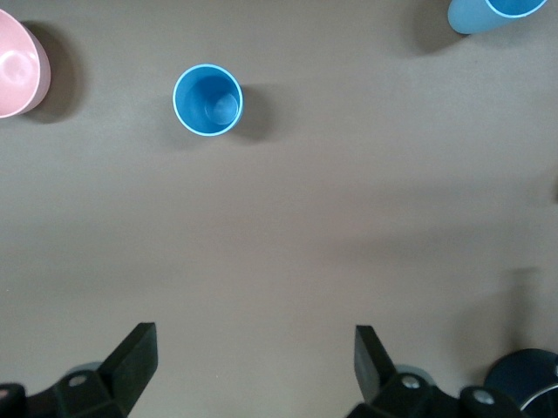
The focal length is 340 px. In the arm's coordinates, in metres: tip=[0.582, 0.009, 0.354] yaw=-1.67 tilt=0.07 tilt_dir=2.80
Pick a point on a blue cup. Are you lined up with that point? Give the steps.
Blue cup: at (207, 100)
Where the gripper would land: (275, 205)
Gap right in the picture ≈ -0.092 m
Gap up in the picture ≈ 0.154 m
Picture right, in the arm's axes = (cos(yaw), sin(yaw)) = (cos(-1.67), sin(-1.67)) = (-0.099, -0.995)
Picture up, in the arm's axes = (-sin(yaw), cos(yaw)) = (0.995, -0.099)
Move = gap right × picture right + gap up × picture up = -0.092 × (-0.099, -0.995) + 0.154 × (0.995, -0.099) = (0.162, 0.076) m
New position = tip + move = (0.582, 0.009) + (0.162, 0.076) = (0.744, 0.085) m
Length of the move = √(0.162² + 0.076²) = 0.179 m
Lined up (within 0.02 m)? 0.179 ≥ 0.02, so no
